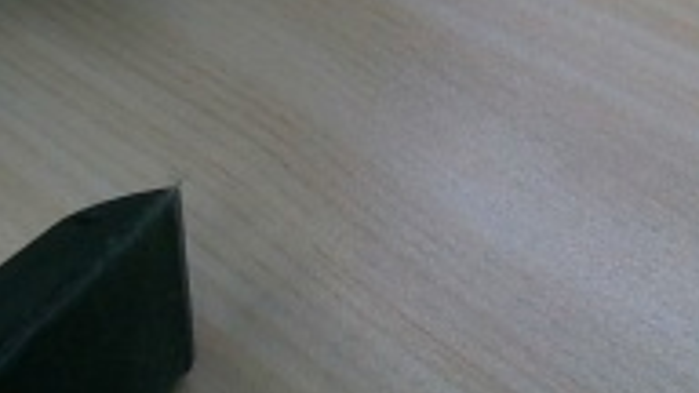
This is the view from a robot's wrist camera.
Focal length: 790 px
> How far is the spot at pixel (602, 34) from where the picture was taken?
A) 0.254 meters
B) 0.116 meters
B
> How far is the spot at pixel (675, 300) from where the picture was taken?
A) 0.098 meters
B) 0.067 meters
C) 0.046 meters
A
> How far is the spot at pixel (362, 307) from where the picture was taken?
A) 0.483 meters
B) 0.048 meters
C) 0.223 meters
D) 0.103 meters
D
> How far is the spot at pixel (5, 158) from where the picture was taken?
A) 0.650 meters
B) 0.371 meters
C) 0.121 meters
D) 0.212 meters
C
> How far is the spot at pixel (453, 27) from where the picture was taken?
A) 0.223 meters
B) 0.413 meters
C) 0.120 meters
C
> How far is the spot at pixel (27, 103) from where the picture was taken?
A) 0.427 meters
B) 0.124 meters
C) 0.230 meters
B
